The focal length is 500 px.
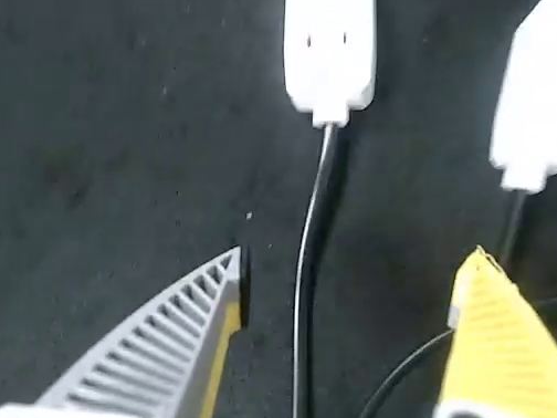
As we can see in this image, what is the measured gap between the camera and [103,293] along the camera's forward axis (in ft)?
0.608

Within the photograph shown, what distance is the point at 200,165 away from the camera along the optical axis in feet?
0.606

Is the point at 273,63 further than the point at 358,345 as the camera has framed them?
Yes

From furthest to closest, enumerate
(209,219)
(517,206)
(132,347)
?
(209,219) → (517,206) → (132,347)

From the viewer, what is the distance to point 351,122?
6.79 inches

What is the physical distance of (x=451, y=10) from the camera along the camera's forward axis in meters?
0.171

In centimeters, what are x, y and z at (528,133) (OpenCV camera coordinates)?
(6.8, -2.1, 13.7)

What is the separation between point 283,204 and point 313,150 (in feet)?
0.070

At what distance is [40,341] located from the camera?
18.8cm

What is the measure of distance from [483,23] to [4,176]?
19.2 centimetres

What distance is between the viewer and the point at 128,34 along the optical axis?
203 millimetres

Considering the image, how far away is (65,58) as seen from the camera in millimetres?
209

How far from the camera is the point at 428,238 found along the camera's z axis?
16.0 cm

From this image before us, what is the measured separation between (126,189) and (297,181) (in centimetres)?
6.7

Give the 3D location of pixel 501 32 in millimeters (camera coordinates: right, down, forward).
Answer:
(73, -58, 165)

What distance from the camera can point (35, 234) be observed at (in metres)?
0.197

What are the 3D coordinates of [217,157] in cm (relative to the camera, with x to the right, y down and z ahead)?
(-2.3, -1.9, 18.4)

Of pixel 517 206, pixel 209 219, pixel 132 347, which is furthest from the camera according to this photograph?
pixel 209 219

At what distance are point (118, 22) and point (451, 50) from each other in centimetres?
13.2

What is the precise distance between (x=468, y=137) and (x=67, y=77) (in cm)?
15.9

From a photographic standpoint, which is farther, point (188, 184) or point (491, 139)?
point (188, 184)
